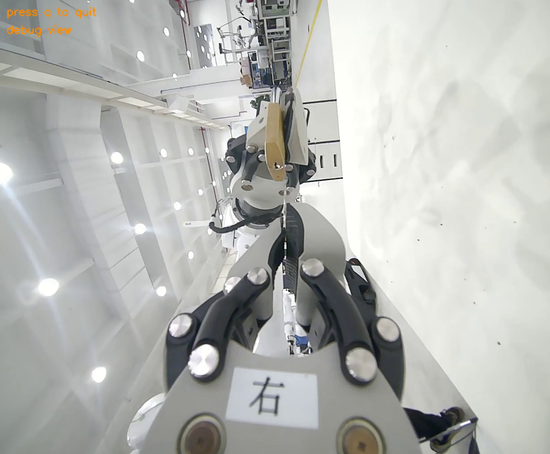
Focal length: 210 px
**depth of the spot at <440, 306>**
0.227 m.

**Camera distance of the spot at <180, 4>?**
4.421 m.

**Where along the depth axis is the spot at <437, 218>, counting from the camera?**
0.207 m.

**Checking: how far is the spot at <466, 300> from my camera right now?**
0.186 m.

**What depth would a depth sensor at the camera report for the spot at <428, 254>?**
0.230 m.

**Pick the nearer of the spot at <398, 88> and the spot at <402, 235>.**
The spot at <398, 88>.

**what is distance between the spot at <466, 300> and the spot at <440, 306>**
0.046 m.

